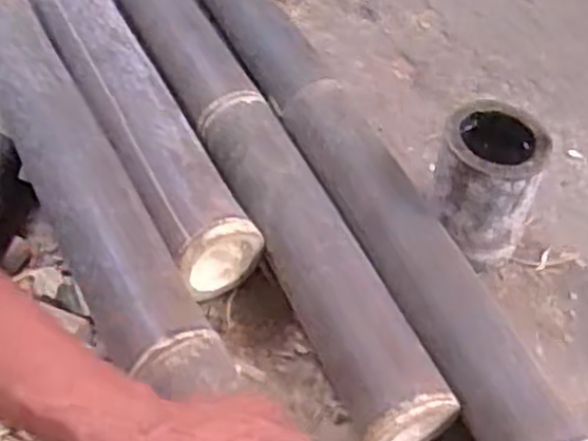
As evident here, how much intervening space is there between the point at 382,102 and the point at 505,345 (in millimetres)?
406

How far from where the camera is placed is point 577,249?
777 millimetres

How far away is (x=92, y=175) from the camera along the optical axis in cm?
71.1

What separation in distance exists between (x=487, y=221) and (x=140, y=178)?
1.069 feet

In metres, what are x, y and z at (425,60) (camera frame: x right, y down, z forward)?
(0.170, -0.206, 0.967)

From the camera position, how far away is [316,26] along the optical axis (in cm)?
101.9

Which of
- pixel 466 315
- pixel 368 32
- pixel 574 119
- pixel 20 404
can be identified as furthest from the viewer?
pixel 368 32

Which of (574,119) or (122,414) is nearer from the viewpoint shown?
(122,414)

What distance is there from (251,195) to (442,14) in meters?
0.434

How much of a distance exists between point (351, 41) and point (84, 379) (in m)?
0.639

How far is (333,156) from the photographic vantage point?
0.792m

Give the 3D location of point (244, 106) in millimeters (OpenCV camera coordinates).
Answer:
(-50, -120, 800)

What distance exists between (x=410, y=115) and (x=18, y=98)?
0.437 metres

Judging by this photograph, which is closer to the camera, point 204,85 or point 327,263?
point 327,263

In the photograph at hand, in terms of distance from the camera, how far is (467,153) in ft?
2.222

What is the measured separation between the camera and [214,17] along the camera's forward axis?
958 mm

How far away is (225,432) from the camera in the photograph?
50.7 cm

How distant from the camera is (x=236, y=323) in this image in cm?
72.6

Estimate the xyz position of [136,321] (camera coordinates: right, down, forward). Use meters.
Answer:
(-0.117, 0.075, 0.601)

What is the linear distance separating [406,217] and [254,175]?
152mm

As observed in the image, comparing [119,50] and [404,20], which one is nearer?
[119,50]

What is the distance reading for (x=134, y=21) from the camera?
0.931 m

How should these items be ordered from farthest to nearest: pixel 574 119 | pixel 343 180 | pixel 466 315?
pixel 574 119
pixel 343 180
pixel 466 315
